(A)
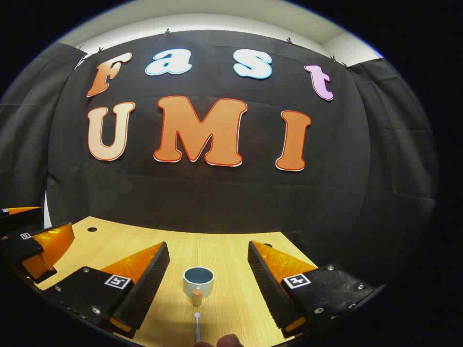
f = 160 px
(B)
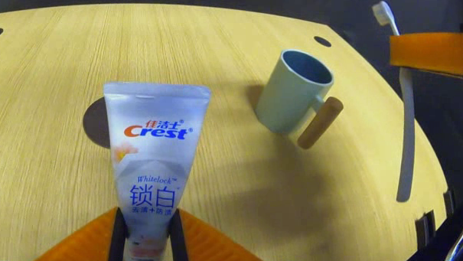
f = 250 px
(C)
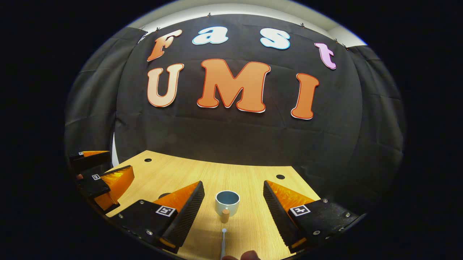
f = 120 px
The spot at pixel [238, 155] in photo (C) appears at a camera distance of 68.0 cm.
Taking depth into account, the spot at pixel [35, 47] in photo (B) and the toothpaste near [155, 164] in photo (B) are 46.4 cm apart.
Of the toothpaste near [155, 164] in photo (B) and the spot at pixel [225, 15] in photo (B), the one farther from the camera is the spot at pixel [225, 15] in photo (B).
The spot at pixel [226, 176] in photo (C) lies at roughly 54.6 cm from the camera.
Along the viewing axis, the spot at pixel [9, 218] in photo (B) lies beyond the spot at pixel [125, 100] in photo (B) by 7.5 cm.
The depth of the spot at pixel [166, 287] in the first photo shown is 28.2 cm.
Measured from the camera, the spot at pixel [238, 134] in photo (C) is 63.0 cm away.
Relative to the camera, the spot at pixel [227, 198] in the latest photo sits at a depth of 32.4 cm.
